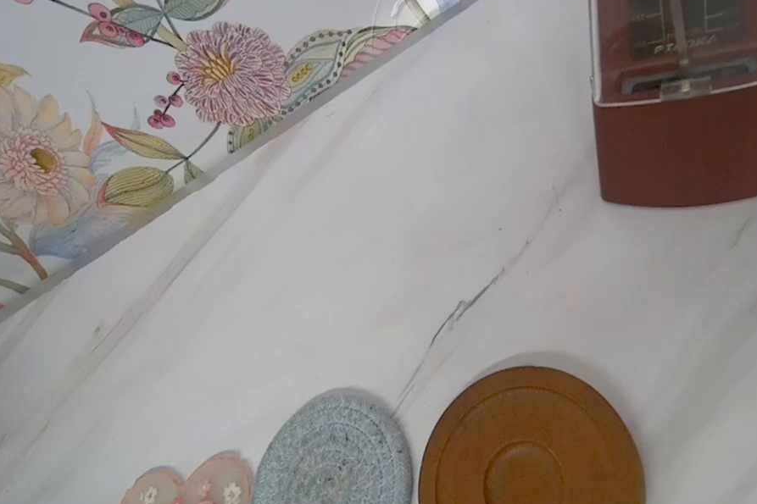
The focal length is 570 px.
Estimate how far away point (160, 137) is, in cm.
49.8
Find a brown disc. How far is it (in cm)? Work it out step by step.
Location: (534, 473)
Endpoints: (419, 492), (642, 492)
Span in pixels = 642 - 419 = 223 px
Actual span ≈ 10.7 cm
Depth = focal length · actual span / span in pixels = 570 · 10.7 / 223 = 27.3 cm
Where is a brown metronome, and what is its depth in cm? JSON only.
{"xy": [692, 4], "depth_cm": 21.9}
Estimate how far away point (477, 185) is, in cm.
35.6
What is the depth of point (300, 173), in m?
0.434
